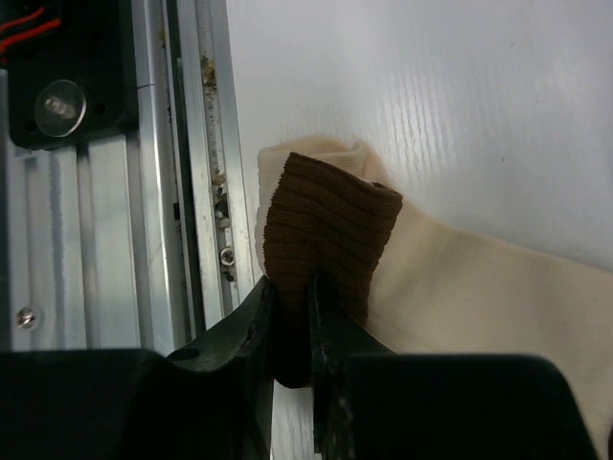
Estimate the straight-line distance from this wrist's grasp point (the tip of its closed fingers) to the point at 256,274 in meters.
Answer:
0.024

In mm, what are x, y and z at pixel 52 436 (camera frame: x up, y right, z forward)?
(-16, -20, 30)

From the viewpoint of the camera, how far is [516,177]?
0.149 m

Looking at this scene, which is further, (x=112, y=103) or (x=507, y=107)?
(x=112, y=103)

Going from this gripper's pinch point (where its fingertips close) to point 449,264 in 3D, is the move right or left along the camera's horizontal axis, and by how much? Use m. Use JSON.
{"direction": "right", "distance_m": 0.061}

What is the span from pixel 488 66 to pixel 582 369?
0.401ft

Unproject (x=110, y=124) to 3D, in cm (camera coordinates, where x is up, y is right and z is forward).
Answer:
(5.2, -9.4, 17.9)

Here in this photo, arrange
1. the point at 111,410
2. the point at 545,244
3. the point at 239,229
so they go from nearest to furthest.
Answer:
the point at 111,410 → the point at 545,244 → the point at 239,229

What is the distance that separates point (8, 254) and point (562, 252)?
0.254m

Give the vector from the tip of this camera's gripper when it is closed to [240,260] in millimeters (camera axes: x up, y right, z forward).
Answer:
(7, -25, 19)

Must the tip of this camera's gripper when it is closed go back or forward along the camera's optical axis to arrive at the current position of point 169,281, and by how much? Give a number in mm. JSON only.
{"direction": "forward", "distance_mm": 24}

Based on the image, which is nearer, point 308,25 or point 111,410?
point 111,410

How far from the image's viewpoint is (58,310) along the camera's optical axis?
7.14 inches

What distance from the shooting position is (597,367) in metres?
0.135

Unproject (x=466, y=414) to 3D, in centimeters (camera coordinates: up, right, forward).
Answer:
(-1.5, 1.3, 3.0)

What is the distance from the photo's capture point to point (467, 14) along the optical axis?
159 mm

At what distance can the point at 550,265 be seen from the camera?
5.55 inches

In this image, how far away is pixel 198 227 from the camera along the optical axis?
0.172m

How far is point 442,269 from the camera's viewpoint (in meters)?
0.151

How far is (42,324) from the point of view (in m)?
0.182

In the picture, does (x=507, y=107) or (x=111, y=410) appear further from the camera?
(x=507, y=107)

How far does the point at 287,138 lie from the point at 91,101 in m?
0.101

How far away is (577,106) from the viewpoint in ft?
0.482

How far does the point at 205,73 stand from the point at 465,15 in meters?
0.118

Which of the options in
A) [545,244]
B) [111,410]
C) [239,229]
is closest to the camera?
[111,410]

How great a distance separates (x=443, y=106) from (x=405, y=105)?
0.051 feet
